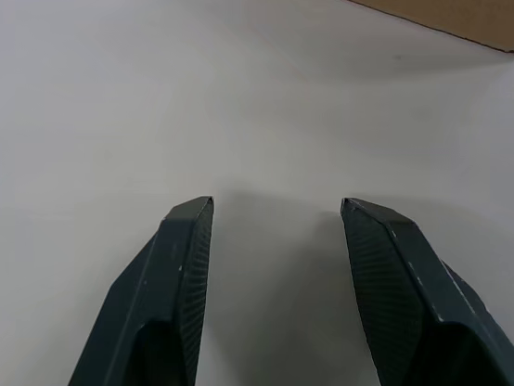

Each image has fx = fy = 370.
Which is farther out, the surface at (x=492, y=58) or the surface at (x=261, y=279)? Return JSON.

{"answer": "surface at (x=492, y=58)"}

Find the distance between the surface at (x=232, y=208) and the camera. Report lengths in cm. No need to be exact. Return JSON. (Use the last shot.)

{"answer_cm": 12}

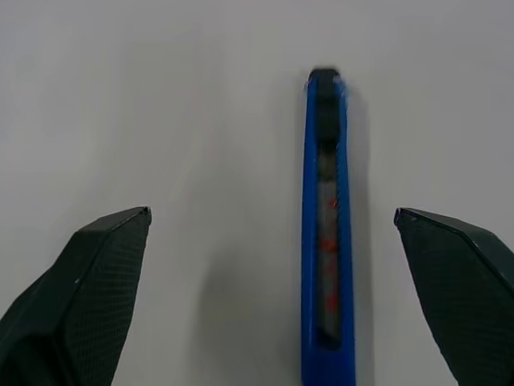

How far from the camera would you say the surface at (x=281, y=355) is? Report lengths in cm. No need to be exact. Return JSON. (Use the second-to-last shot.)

{"answer_cm": 9}

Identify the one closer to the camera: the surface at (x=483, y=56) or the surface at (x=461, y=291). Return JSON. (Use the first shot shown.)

{"answer": "surface at (x=461, y=291)"}

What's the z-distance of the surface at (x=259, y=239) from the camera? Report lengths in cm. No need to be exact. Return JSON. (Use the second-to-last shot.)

{"answer_cm": 11}

